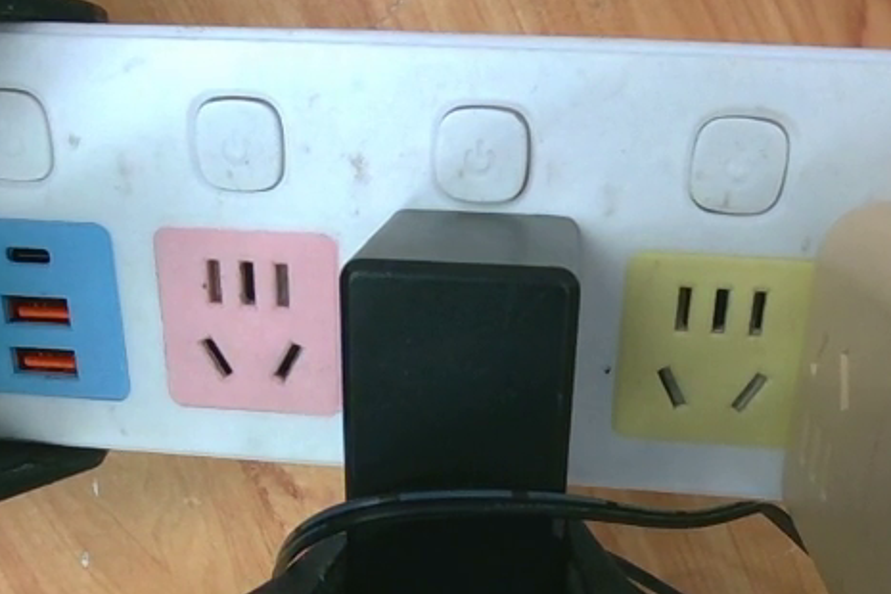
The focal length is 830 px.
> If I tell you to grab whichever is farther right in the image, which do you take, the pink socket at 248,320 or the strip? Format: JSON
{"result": "the strip"}
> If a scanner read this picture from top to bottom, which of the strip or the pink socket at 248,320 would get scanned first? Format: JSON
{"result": "the strip"}
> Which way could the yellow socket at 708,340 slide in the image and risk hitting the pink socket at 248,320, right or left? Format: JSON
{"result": "left"}
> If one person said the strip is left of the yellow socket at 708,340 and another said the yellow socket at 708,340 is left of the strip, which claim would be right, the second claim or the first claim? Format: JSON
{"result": "the second claim"}
